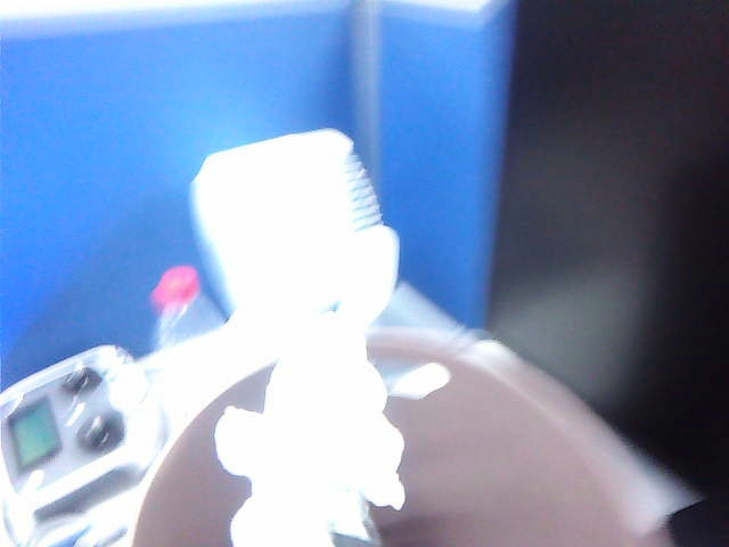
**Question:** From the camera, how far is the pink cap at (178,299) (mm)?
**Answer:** 487 millimetres

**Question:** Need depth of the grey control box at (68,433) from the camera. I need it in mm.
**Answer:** 552 millimetres

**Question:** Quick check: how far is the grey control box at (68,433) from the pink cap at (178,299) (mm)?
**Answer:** 212 millimetres

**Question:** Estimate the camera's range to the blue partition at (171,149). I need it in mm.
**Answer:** 605 millimetres

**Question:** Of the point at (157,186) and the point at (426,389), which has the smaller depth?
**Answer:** The point at (426,389)

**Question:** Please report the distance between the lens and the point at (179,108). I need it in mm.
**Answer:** 591 millimetres

